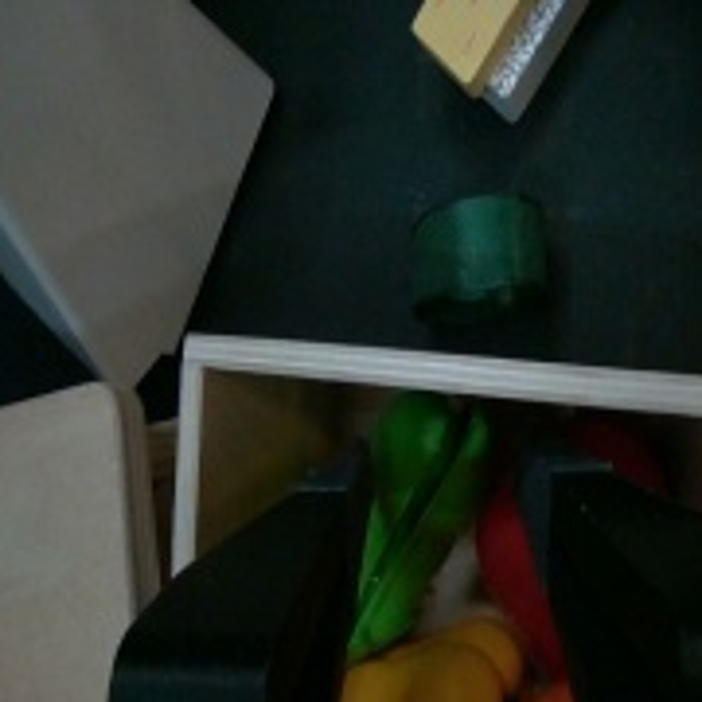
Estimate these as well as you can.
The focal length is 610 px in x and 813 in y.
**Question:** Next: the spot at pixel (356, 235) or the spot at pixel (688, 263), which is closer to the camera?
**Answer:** The spot at pixel (688, 263)

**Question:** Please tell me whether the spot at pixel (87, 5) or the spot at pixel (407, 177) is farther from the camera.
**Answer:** The spot at pixel (407, 177)

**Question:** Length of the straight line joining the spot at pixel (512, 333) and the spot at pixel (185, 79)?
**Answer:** 12.4 cm

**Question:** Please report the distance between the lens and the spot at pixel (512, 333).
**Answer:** 20.6 cm

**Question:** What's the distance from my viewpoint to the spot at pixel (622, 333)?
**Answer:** 19.2 cm

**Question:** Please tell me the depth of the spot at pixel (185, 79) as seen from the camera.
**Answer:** 20.3 cm

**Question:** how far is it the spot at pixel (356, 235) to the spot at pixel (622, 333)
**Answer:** 9.7 cm

